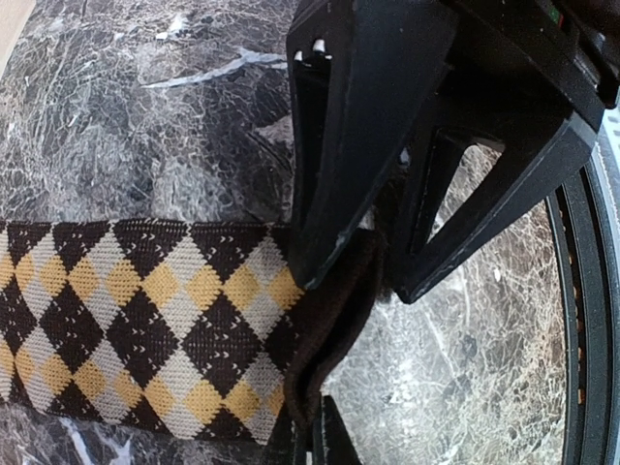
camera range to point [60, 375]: 0.09 m
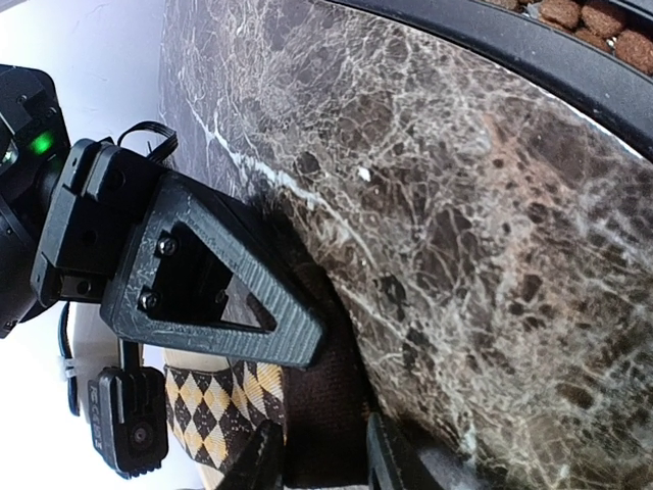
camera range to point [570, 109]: 0.04 m
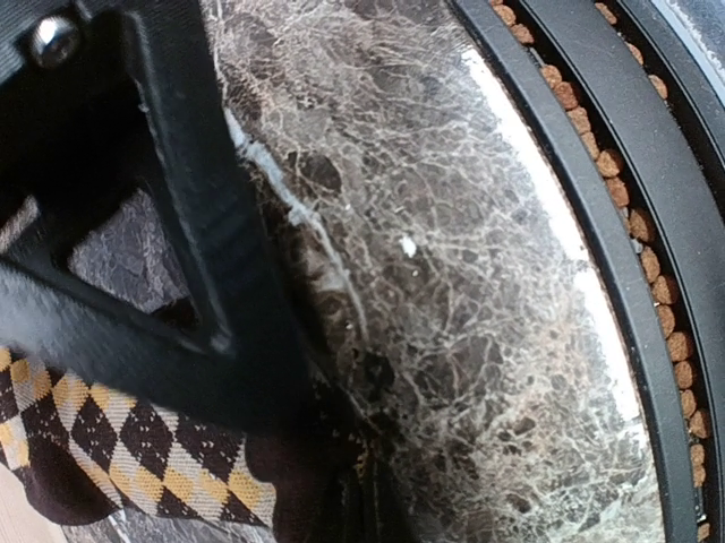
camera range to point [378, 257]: 0.10 m
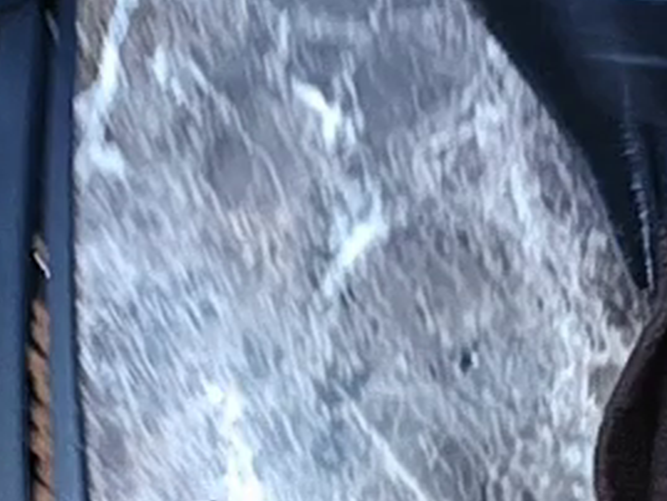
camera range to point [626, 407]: 0.16 m
